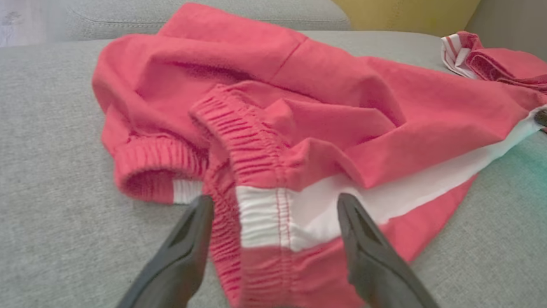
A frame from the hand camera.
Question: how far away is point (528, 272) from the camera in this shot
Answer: 17.2 centimeters

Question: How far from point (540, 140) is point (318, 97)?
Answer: 27.0 centimeters

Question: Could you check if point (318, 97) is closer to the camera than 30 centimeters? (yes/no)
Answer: yes

